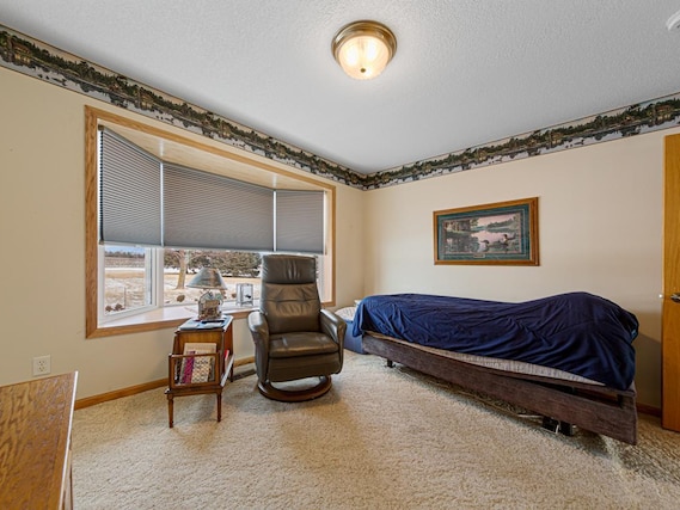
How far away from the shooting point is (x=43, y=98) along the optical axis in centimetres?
189

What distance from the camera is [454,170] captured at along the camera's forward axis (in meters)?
3.38

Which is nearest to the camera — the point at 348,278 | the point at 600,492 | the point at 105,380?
the point at 600,492

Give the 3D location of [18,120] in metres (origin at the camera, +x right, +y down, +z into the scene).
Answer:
(-2.06, -0.87, 1.81)

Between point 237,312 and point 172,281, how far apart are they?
2.49ft

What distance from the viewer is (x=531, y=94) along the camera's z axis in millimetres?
2221

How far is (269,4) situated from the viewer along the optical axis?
148 cm

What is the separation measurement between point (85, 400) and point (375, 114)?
3.25m

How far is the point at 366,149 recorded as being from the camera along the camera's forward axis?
133 inches

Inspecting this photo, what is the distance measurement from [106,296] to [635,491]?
143 inches

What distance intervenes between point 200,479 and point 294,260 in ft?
6.16

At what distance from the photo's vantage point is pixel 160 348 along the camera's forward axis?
2411 millimetres

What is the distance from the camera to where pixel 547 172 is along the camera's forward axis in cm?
273

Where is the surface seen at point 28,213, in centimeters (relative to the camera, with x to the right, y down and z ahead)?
(-203, -27, 184)

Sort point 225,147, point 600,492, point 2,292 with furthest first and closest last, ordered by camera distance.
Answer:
point 225,147 > point 2,292 > point 600,492

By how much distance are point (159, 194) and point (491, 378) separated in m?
3.24

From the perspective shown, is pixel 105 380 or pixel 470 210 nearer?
pixel 105 380

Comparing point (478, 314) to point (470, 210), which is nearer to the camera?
point (478, 314)

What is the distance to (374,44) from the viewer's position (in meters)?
1.65

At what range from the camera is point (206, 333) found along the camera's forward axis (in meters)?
2.07

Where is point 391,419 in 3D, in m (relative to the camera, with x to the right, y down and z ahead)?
(0.36, 1.16, 1.94)

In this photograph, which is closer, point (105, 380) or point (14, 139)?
point (14, 139)

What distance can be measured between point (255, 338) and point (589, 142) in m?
3.39
